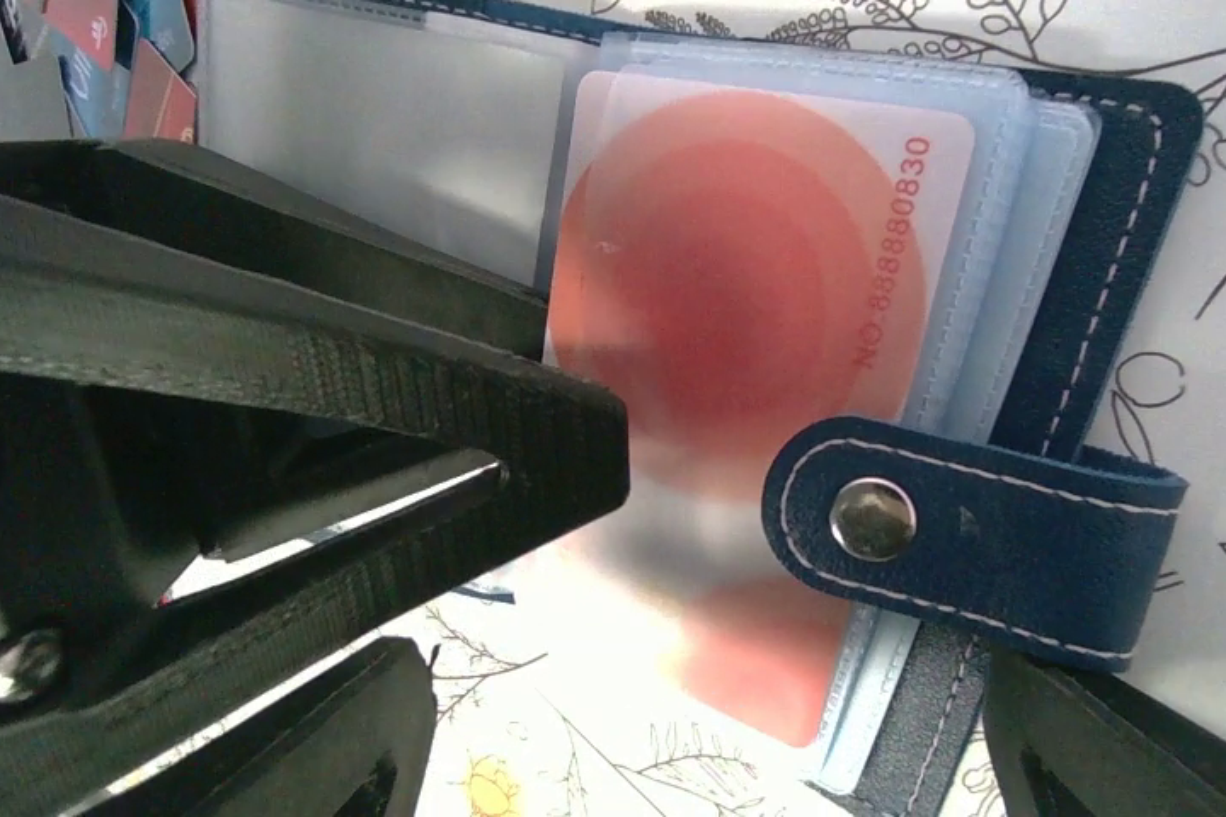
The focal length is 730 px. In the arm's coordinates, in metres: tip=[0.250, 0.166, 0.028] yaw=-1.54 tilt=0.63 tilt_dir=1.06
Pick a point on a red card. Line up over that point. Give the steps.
Red card: pixel (164, 97)
Where the gripper would land: (755, 645)
Offset right in the image ≈ -0.187 m
Offset up in the image ≈ 0.108 m
Image right, in the arm's axes = (cos(yaw), sin(yaw)) = (cos(-1.54), sin(-1.54)) = (0.031, -1.000)
Image up, in the arm's axes = (-sin(yaw), cos(yaw)) = (1.000, 0.031)
Move = offset right × image right + offset up × image up = -0.187 × (0.031, -1.000) + 0.108 × (1.000, 0.031) = (0.102, 0.190) m
New position = tip + move = (0.250, 0.166) + (0.102, 0.190) = (0.352, 0.356) m
Length of the move = √(0.102² + 0.190²) = 0.216 m
Lined up already (within 0.02 m)? 0.216 ≥ 0.02, so no
